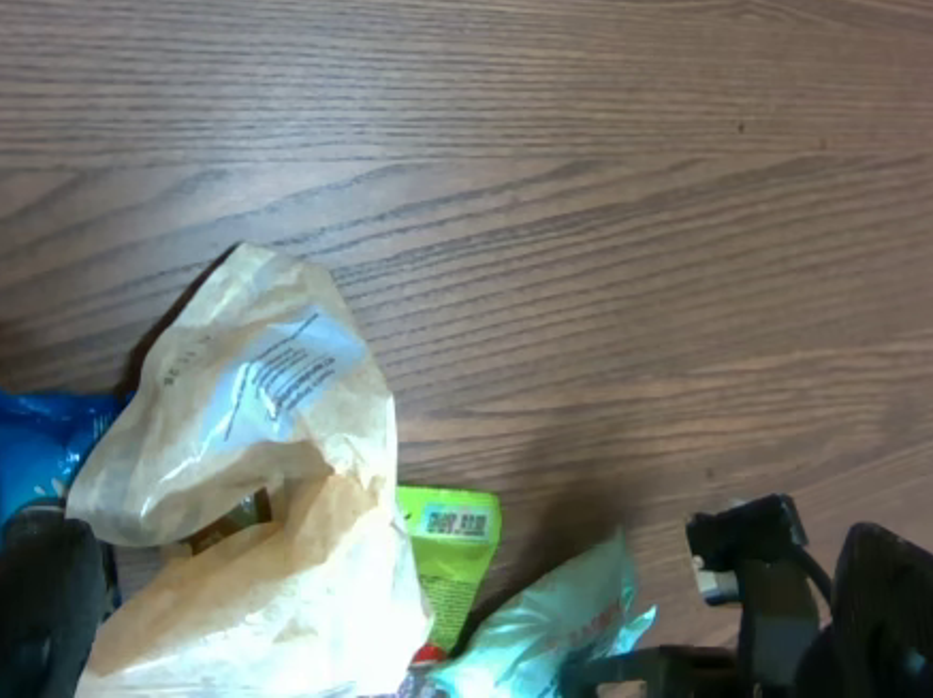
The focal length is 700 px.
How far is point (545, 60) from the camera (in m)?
0.35
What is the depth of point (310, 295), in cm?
29.0
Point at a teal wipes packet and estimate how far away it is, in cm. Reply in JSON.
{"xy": [566, 622], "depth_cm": 34.6}
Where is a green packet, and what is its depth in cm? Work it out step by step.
Location: (451, 517)
Opposite edges: (447, 489), (462, 629)
Apparent size = √((462 − 447)² + (629 − 489)²) = 141 px
Real size ≈ 7.1 cm
Distance from the camera = focal length × real size / apparent size = 700 × 7.1 / 141 = 35.2 cm
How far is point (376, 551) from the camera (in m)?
0.25
